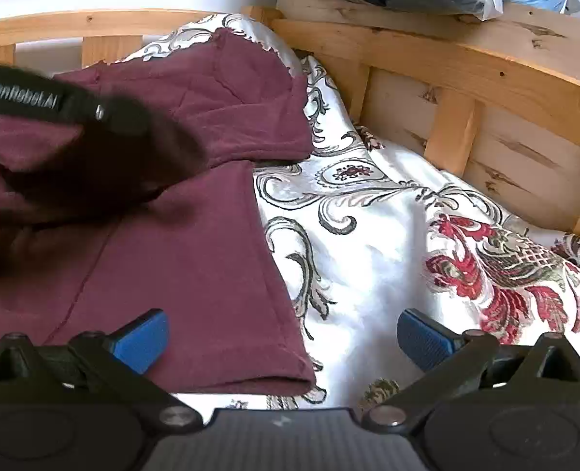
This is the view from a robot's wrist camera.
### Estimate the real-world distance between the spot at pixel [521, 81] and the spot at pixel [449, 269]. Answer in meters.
0.239m

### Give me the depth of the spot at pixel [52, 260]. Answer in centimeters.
22.8cm

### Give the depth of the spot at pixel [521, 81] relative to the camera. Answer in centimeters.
26.0cm

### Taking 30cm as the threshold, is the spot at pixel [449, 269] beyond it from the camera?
No

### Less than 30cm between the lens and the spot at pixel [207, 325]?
Yes

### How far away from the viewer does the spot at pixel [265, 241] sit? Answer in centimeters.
24.2cm

